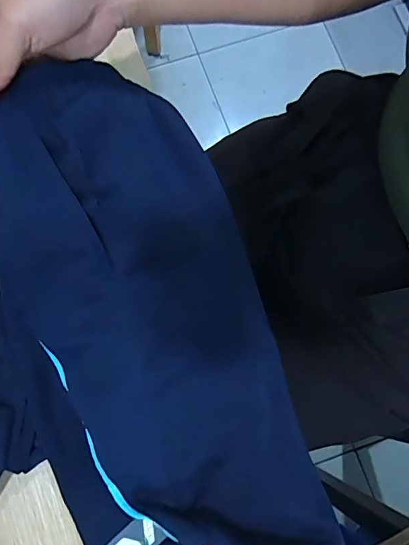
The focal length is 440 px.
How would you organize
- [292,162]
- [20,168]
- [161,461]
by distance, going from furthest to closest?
[292,162] → [161,461] → [20,168]

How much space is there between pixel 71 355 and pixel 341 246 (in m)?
0.232

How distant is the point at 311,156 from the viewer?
1.323 feet

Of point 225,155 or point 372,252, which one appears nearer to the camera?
point 372,252

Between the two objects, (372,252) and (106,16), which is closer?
(106,16)

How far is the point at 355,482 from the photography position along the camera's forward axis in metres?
1.009

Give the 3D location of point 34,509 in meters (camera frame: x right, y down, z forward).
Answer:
(-0.141, 0.198, 0.345)

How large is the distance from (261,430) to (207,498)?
70 mm

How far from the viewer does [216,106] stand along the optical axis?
1.318 metres

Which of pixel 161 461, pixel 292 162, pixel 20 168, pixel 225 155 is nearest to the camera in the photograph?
pixel 20 168

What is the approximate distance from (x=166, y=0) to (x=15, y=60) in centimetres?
11.4

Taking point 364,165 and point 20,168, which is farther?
point 364,165

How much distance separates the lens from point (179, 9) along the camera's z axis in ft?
1.105

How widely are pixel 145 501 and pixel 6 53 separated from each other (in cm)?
33.5

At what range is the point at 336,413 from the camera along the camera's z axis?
44.8cm

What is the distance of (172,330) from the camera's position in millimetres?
351

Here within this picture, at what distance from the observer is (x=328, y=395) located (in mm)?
433

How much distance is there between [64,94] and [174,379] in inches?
8.84

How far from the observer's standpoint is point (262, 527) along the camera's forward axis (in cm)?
34.2

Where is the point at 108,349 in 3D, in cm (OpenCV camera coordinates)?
(-7.4, 6.1, 33.0)

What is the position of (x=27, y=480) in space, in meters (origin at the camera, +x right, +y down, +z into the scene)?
(-0.148, 0.175, 0.349)

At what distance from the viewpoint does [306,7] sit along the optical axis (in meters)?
0.375

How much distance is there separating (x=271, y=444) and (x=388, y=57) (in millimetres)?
1098
